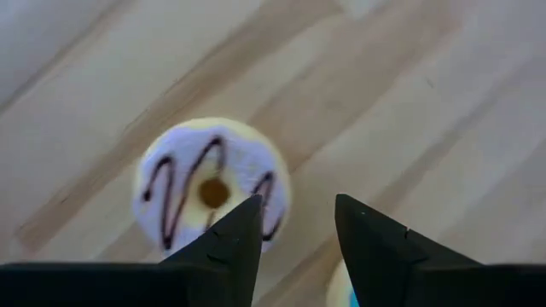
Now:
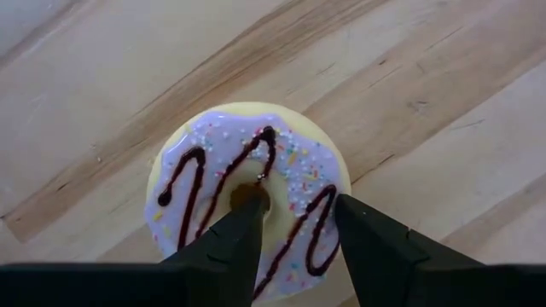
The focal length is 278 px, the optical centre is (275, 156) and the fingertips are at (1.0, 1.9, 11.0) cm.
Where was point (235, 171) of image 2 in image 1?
[198, 170]
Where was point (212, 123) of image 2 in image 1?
[176, 137]
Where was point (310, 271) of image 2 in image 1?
[263, 238]
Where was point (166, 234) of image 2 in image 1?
[151, 224]
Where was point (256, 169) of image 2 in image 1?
[213, 166]
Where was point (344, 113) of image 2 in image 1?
[280, 116]
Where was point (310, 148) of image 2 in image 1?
[251, 147]
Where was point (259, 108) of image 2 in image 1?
[210, 122]
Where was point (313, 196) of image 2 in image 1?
[257, 182]
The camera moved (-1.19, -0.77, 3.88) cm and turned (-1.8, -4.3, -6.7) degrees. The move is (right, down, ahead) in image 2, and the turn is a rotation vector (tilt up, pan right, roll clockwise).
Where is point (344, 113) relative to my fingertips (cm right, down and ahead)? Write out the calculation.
Match in image 1: (280, 116)
Lens distortion: small
Corrected for the turn = (280, 116) rotated by (1.8, 4.3, 6.7) degrees = (306, 109)
Parallax in x = 306 - 344 = -38 px
Pixels from centre = 306 - 275 = 31 px
Depth = (focal length * move right - pixels from centre * move ahead) / parallax = (278 * (-1.19) - 31 * 3.88) / (-38) = (-330.82 - 120.28) / (-38) = -451.1 / (-38) = 11.9 cm
Right of the camera = (x - centre x) * depth / focal length = (344 - 275) * 11.9 / 278 = 3.0 cm
Down from the camera = (y - centre y) * depth / focal length = (113 - 156) * 11.9 / 278 = -1.8 cm
From the fingertips = (right, down, depth) - fingertips = (3.0, -1.8, 11.9) - (1.0, 1.9, 11.0) = (2.0, -3.7, 0.9) cm
Would closing now pinch that exact spot? no
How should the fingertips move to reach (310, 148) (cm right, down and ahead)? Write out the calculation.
Match in image 1: (251, 147)
Lens distortion: small
Corrected for the turn = (251, 147) rotated by (1.8, 4.3, 6.7) degrees = (274, 137)
Parallax in x = 274 - 310 = -36 px
Pixels from centre = 274 - 275 = -1 px
Depth = (focal length * move right - pixels from centre * move ahead) / parallax = (278 * (-1.19) - (-1) * 3.88) / (-36) = (-330.82 - (-3.88)) / (-36) = -326.94 / (-36) = 9.1 cm
Right of the camera = (x - centre x) * depth / focal length = (310 - 275) * 9.1 / 278 = 1.1 cm
Down from the camera = (y - centre y) * depth / focal length = (148 - 156) * 9.1 / 278 = -0.3 cm
From the fingertips = (right, down, depth) - fingertips = (1.1, -0.3, 9.1) - (1.0, 1.9, 11.0) = (0.1, -2.2, -1.9) cm
Would closing now pinch that exact spot? no
